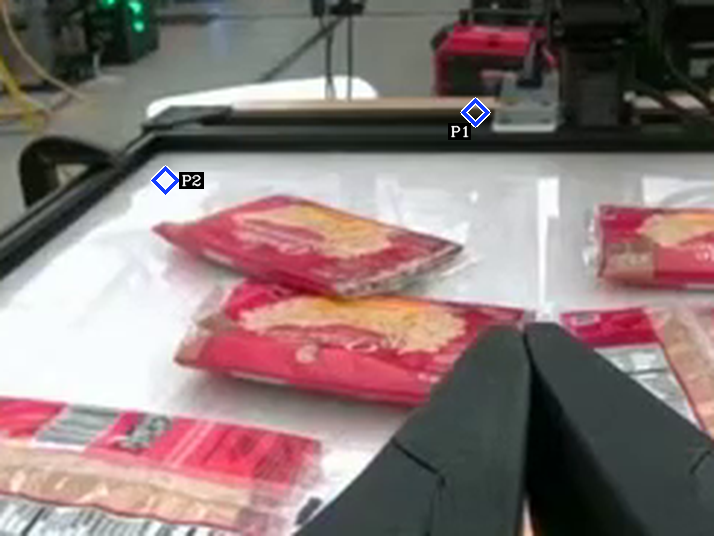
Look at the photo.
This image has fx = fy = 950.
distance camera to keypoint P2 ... 740 millimetres
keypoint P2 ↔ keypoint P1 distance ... 261 millimetres
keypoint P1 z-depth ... 795 millimetres
